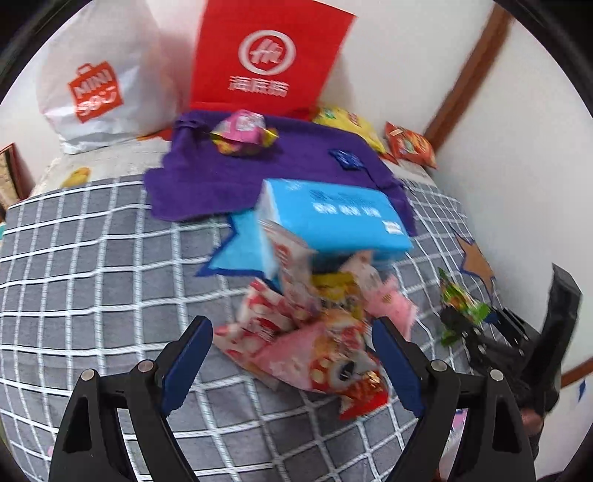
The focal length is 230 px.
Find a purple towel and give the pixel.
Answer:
(222,178)

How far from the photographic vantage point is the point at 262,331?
168 mm

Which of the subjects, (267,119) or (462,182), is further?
(462,182)

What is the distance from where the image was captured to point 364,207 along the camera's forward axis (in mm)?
229

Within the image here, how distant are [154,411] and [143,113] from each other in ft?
1.265

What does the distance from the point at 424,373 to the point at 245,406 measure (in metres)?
0.138

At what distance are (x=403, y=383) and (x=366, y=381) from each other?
105 millimetres

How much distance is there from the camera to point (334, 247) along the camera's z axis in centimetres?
19.3

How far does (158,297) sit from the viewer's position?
0.174 metres

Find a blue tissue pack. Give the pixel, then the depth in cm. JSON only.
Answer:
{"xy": [334, 219], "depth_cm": 20.4}

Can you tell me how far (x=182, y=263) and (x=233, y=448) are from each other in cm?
16.9

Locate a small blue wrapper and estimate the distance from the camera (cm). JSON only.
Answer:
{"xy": [348, 159], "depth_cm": 36.1}

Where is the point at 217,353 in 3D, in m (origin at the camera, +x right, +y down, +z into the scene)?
(-0.061, 0.077, 0.166)

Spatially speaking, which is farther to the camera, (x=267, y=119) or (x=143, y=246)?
(x=267, y=119)

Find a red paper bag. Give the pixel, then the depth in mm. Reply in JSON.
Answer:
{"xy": [267, 63], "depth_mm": 262}

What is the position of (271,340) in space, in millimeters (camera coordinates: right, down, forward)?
(-17, 64, 168)

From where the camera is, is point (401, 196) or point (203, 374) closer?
point (203, 374)

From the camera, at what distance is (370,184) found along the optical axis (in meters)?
0.355

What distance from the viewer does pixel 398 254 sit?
9.26 inches

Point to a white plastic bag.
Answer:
(100,82)

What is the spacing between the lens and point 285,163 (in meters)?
0.322

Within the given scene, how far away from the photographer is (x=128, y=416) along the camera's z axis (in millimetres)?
110
